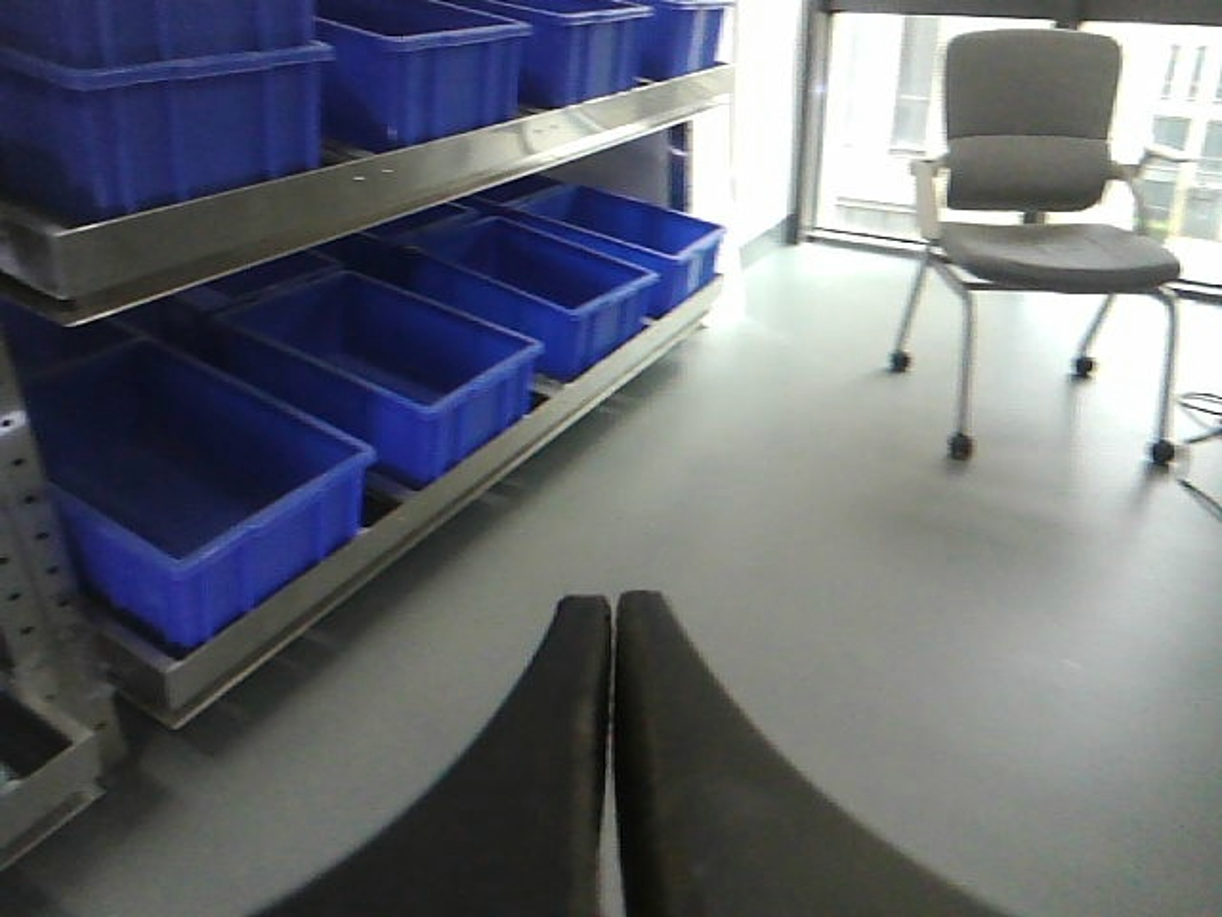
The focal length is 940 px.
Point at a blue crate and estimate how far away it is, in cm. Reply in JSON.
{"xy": [201, 491], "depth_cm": 154.4}
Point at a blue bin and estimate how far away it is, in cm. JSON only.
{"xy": [422, 381], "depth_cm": 189.8}
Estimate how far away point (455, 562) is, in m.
1.80
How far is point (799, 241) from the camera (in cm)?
371.1
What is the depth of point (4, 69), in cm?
93.3
